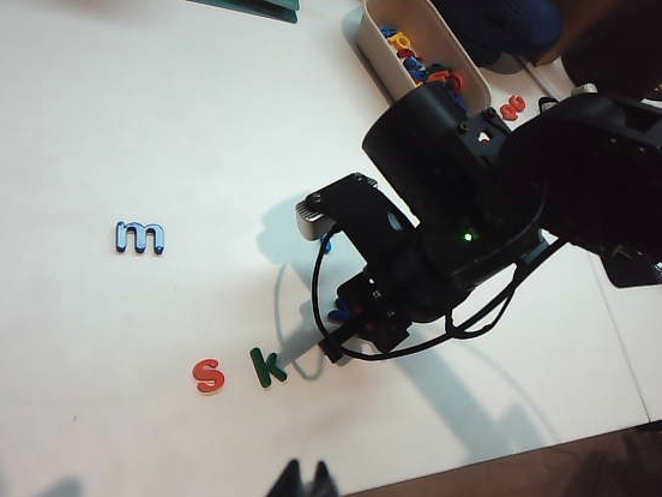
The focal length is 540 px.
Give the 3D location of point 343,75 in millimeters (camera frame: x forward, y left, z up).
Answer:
(611, -14, 192)

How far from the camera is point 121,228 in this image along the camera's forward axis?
0.427m

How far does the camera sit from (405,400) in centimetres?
47.2

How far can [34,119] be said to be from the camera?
0.439 metres

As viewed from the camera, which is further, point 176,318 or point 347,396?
point 347,396

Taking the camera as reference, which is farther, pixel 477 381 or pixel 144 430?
pixel 477 381

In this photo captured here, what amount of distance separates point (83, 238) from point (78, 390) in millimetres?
112

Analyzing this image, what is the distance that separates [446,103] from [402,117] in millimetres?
27

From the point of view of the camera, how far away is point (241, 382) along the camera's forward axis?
418 mm

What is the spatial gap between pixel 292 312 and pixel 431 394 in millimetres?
148

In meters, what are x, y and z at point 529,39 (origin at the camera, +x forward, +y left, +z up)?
(0.681, -0.249, 0.262)

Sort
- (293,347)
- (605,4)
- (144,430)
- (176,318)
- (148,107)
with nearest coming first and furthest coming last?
(144,430)
(176,318)
(293,347)
(148,107)
(605,4)

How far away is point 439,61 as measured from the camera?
0.662 metres

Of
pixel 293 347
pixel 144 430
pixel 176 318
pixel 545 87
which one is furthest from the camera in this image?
pixel 545 87

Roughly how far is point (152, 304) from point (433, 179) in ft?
0.771

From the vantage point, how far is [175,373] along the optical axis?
40.1cm

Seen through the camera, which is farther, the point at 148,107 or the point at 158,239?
the point at 148,107

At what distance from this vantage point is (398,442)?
17.79 inches

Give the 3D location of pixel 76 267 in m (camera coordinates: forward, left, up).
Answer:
(0.404, 0.183, -0.014)

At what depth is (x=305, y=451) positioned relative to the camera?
41.6 centimetres

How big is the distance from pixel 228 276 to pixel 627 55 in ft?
2.220

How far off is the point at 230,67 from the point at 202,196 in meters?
0.152

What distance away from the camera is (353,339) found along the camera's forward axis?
472 millimetres
